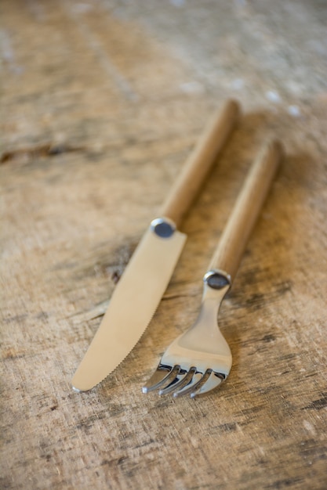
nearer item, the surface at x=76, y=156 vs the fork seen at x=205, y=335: the fork seen at x=205, y=335
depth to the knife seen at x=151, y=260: 44.9 cm
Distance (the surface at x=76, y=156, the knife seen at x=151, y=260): 12.1 cm
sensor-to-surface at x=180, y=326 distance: 43.1 cm
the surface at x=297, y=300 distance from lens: 44.0 cm
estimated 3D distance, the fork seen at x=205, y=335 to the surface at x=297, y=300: 6.1 cm
